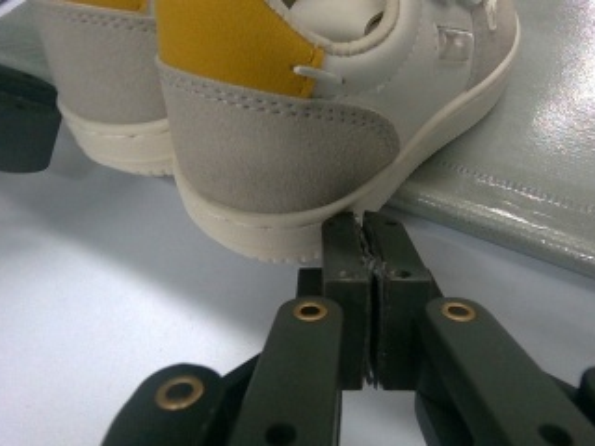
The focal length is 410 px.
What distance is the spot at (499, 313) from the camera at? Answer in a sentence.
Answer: The spot at (499, 313) appears at a camera distance of 0.115m.
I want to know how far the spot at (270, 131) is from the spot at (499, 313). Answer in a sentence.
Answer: Taking depth into account, the spot at (270, 131) and the spot at (499, 313) are 0.084m apart.
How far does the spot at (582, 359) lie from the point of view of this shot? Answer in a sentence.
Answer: The spot at (582, 359) lies at roughly 0.104m from the camera.
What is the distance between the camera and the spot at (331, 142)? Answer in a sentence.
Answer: The z-distance from the camera to the spot at (331, 142) is 0.098m.
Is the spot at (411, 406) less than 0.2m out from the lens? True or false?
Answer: true
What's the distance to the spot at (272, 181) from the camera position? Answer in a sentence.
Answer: Measured from the camera, the spot at (272, 181) is 0.102m away.
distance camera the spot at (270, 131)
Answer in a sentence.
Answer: From the lens, the spot at (270, 131) is about 0.093m away.
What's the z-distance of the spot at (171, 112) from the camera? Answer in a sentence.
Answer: The estimated depth of the spot at (171, 112) from the camera is 0.101m.
